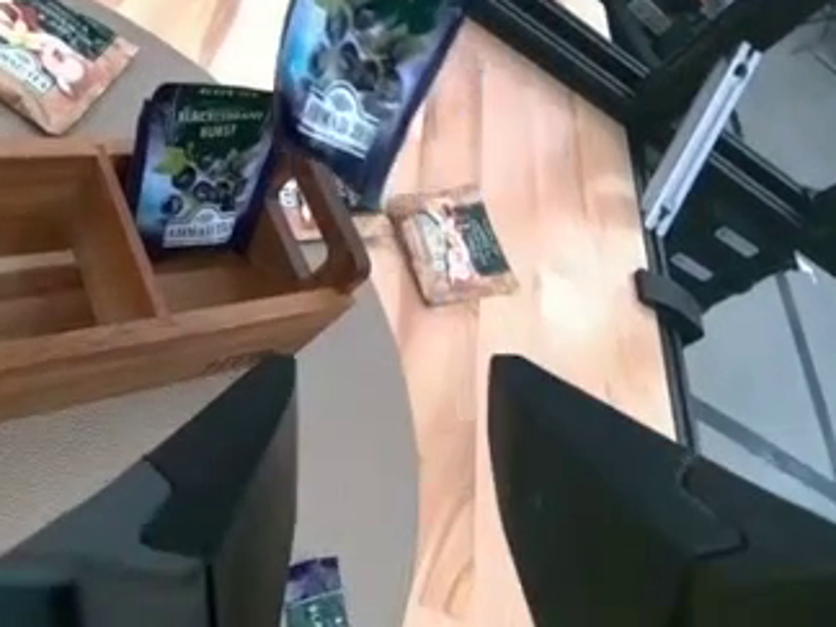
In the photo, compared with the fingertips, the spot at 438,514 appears lower.
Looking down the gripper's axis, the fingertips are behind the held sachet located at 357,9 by 12.3 centimetres.
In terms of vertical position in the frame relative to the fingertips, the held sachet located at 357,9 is further up.
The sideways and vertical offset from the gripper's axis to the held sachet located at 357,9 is 0.2 centimetres left and 4.1 centimetres up.
